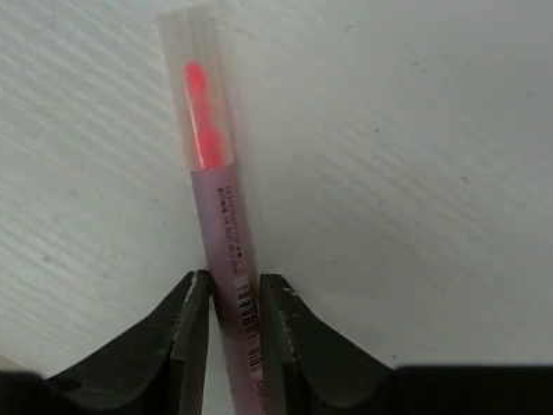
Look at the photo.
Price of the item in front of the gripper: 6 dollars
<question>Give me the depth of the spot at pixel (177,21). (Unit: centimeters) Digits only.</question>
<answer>13.4</answer>
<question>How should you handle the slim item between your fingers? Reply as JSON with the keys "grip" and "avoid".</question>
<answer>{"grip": "close gently on both sides of the barrel", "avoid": "pulling on the clear end, which may come off"}</answer>
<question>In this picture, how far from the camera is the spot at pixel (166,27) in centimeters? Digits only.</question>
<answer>13.4</answer>
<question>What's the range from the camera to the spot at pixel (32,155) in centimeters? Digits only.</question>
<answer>14.0</answer>
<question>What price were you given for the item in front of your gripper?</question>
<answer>6 dollars</answer>
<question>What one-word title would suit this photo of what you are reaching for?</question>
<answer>Pen</answer>
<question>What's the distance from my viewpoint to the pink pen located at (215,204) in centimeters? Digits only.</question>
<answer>13.9</answer>
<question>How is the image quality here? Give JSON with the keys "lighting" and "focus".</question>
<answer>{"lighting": "dim and uneven, darker toward the corners", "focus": "slightly soft, with the small print hard to read"}</answer>
